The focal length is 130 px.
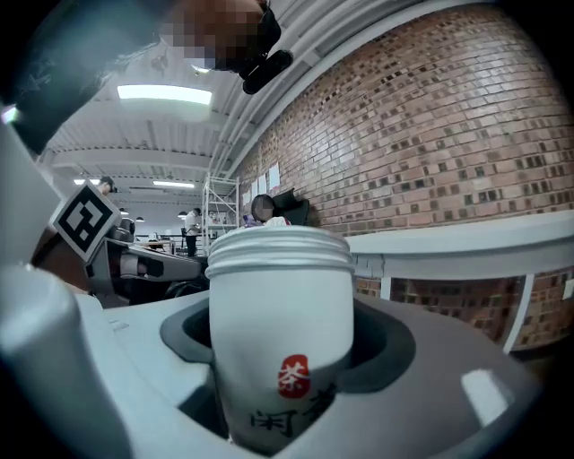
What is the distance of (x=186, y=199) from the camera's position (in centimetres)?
374.5

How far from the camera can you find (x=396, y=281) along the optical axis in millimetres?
542

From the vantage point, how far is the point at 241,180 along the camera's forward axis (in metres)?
2.210

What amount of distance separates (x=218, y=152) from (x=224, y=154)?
25.1 cm

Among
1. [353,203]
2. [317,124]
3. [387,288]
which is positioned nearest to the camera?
[387,288]

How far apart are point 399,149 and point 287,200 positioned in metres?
0.813

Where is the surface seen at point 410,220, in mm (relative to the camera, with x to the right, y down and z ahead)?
(575, -26, 504)

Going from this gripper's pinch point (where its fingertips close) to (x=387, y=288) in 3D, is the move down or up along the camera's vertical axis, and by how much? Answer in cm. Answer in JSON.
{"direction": "down", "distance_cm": 23.9}

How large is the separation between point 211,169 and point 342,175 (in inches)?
123.93

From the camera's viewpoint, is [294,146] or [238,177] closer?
[294,146]

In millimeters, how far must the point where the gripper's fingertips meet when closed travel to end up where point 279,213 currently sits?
1087

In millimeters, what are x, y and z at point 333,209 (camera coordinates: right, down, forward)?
(299, -108, 859)

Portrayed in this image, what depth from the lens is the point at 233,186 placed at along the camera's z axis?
93.00 inches

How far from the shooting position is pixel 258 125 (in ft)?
5.714

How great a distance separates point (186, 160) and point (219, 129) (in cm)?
138.8

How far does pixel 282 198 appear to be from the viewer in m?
1.118

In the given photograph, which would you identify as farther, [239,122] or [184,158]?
[184,158]

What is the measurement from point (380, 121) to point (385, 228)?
60.8cm

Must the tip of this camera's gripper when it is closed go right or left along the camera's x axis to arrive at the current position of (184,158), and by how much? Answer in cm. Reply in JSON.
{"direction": "left", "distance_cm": 226.6}

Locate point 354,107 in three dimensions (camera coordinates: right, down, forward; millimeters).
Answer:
(441, -783, 661)

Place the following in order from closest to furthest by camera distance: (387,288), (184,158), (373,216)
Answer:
(387,288), (373,216), (184,158)

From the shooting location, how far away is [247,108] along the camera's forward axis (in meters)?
1.283

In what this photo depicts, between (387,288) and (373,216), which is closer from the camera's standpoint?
(387,288)

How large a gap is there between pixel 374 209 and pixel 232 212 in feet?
7.270

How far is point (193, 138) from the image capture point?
2004mm

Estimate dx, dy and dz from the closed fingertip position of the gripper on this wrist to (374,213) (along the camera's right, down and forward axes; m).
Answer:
(0.470, -0.116, 0.541)

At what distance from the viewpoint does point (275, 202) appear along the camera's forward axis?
117.4 cm
